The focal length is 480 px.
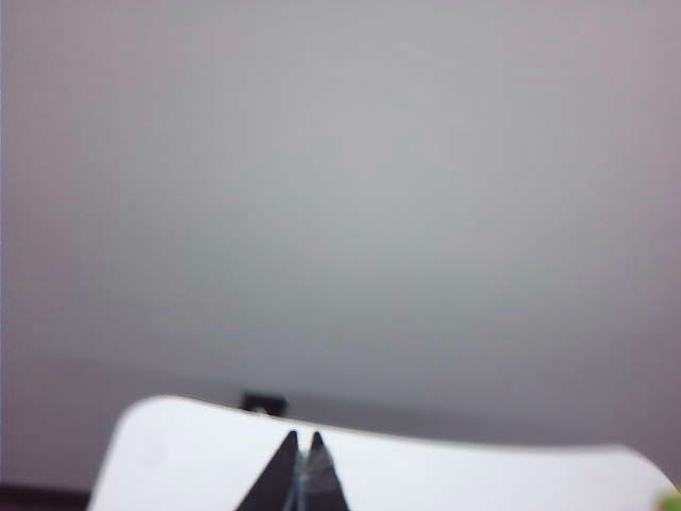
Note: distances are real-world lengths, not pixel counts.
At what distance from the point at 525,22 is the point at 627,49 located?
16.6 cm

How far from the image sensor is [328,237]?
81.5 centimetres

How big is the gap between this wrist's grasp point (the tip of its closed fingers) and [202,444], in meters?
0.446

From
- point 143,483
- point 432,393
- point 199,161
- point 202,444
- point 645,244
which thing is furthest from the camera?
point 432,393

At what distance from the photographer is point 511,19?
0.685 m

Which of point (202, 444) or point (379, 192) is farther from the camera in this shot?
point (379, 192)

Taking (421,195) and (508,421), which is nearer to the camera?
(421,195)

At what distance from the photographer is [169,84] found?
0.682 meters

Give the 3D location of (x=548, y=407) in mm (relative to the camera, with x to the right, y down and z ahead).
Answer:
(436, 329, 1063)

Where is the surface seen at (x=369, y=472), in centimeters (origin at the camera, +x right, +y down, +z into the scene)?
(2.2, 23.2, 52.3)

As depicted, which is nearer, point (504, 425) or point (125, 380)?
point (125, 380)

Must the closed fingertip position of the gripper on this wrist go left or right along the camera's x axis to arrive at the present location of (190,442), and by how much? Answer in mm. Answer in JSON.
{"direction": "left", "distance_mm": 150}

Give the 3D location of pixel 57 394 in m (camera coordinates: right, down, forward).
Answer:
(-0.546, 0.258, 0.910)

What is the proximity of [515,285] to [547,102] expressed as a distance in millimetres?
330

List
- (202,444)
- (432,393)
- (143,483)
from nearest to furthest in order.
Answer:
(143,483) < (202,444) < (432,393)

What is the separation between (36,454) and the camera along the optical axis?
97.2 centimetres

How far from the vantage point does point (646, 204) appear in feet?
2.761

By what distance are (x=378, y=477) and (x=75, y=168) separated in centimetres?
60.4

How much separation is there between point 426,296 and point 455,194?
20.4cm

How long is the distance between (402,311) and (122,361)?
1.715ft

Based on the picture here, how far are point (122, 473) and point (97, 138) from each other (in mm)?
480

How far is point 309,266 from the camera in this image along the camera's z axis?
83.8cm

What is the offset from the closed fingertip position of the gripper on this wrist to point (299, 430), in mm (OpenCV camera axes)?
(-47, 158, 450)

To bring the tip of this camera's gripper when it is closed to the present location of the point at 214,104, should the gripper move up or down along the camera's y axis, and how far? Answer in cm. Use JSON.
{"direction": "up", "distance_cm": 25.7}

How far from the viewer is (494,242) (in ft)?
2.790

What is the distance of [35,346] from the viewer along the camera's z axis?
0.854 metres

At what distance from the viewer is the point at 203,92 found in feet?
2.265
